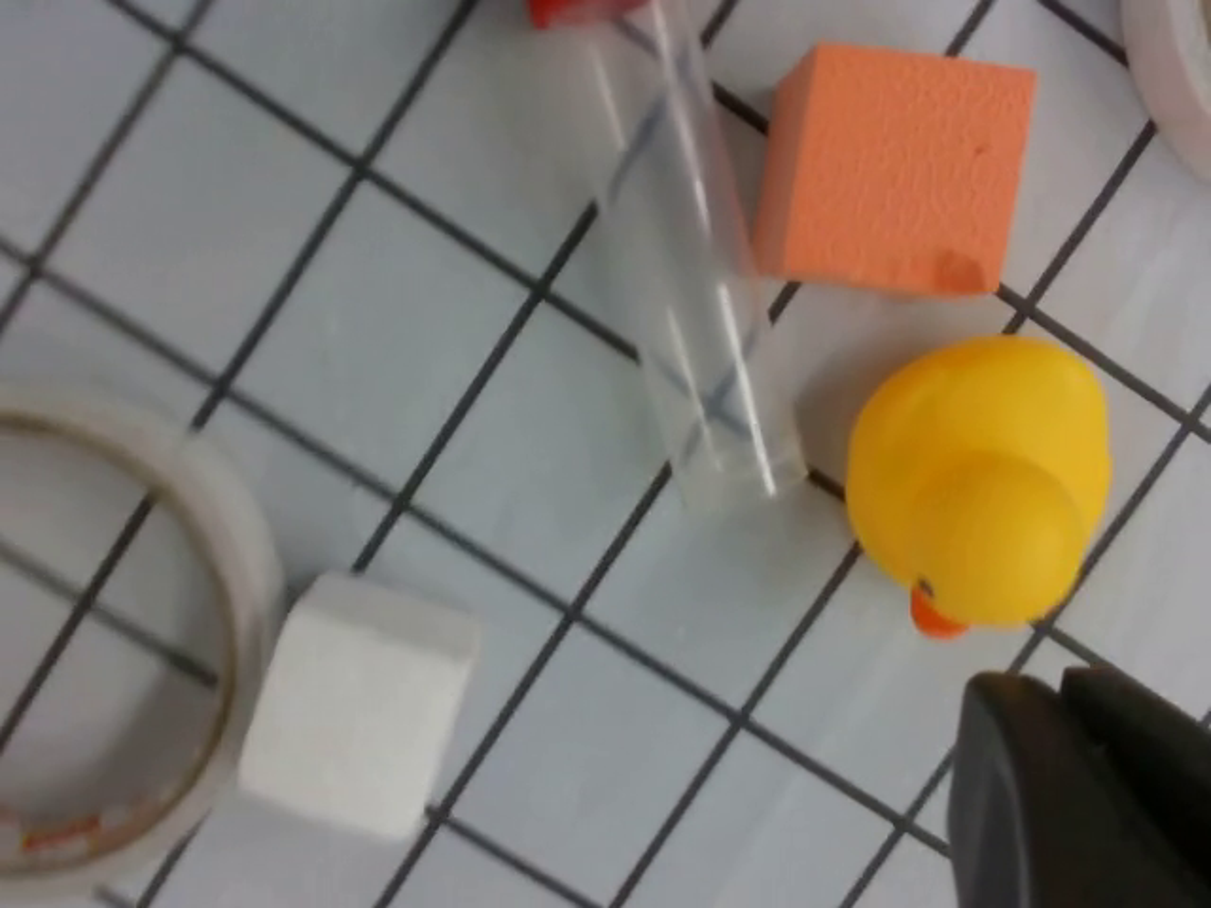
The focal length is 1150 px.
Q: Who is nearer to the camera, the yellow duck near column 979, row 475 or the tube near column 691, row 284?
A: yellow duck
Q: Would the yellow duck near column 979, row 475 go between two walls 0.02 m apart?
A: no
